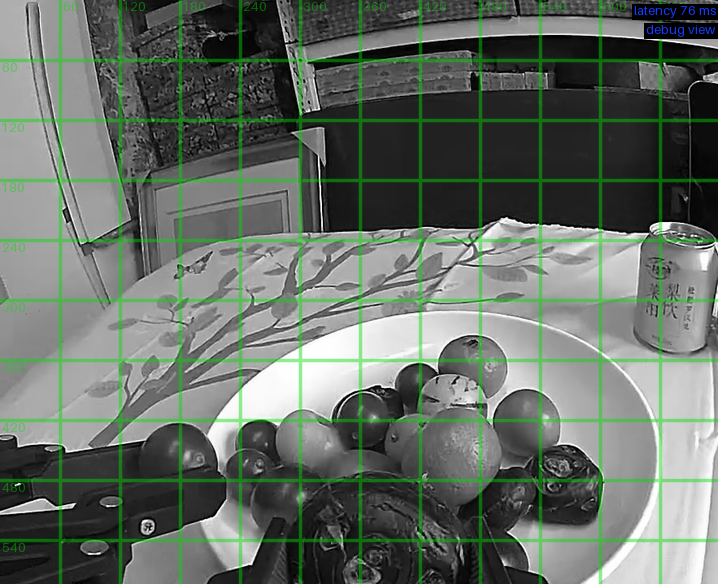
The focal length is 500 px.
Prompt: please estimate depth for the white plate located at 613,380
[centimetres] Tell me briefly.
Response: 27.0 cm.

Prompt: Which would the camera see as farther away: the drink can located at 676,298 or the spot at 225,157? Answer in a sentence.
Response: My answer is the spot at 225,157.

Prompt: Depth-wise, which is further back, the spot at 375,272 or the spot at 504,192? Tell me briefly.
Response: The spot at 504,192, I'd say.

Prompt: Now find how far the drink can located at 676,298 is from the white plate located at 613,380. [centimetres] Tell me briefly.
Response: ~10.2 cm

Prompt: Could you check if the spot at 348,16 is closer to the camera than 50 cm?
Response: No

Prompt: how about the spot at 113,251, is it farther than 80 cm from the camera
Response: Yes

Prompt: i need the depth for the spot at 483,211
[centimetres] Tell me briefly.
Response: 115.5 cm, roughly.

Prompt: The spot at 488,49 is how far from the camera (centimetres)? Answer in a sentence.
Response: It's roughly 113.9 cm from the lens.

